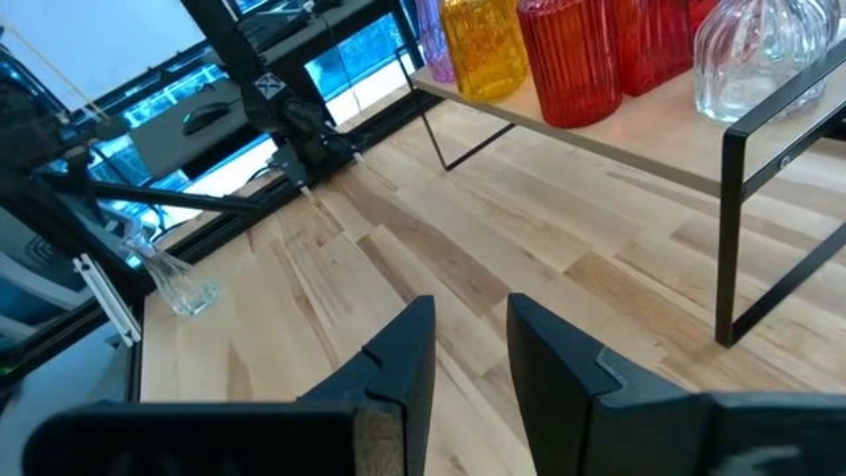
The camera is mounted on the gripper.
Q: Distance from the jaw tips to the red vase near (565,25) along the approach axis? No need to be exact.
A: ~21 cm
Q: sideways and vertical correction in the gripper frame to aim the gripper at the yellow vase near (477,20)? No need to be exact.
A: right: 3 cm, then up: 10 cm
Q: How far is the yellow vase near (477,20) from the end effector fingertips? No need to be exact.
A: ~32 cm
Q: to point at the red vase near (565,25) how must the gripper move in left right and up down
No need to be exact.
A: right: 8 cm, then up: 9 cm
